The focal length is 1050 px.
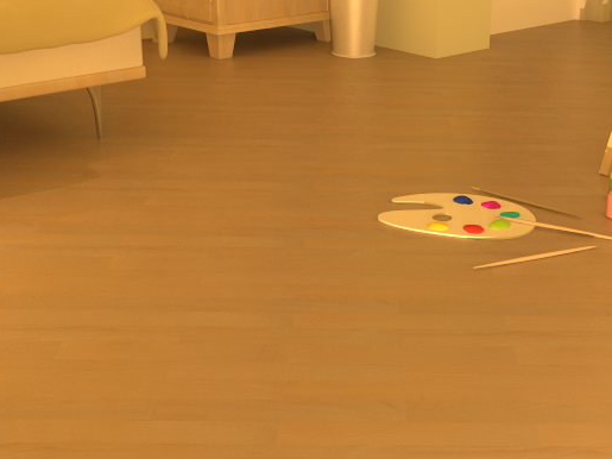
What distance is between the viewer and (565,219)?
8.14ft

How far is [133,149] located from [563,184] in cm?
120

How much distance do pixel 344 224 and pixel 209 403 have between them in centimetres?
84

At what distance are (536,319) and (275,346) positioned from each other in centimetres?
50

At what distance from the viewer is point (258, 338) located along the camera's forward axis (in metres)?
1.92

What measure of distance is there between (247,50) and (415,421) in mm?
2889

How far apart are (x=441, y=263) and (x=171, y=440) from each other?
0.83m

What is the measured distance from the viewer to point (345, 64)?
408cm

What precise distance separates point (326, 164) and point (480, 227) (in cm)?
62

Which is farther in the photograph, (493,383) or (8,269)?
(8,269)

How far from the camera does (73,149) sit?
9.87ft

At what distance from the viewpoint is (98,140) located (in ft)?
10.1

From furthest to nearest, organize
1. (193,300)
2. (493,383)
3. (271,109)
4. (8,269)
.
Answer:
(271,109) > (8,269) > (193,300) > (493,383)

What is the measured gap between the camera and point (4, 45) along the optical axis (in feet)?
8.92

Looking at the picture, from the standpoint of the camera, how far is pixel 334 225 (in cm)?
245

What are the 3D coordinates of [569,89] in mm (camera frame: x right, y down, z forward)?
(949, -504, 3725)

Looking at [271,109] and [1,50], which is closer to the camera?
[1,50]

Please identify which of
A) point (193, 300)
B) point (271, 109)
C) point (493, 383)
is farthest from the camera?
point (271, 109)

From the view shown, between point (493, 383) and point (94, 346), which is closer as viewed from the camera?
point (493, 383)

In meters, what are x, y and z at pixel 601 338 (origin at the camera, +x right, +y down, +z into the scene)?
(0.54, 0.20, 1.90)

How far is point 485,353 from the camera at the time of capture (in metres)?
1.85

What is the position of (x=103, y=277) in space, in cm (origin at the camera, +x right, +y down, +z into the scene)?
(-40, 10, 218)

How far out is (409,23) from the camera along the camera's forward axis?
4.27 metres
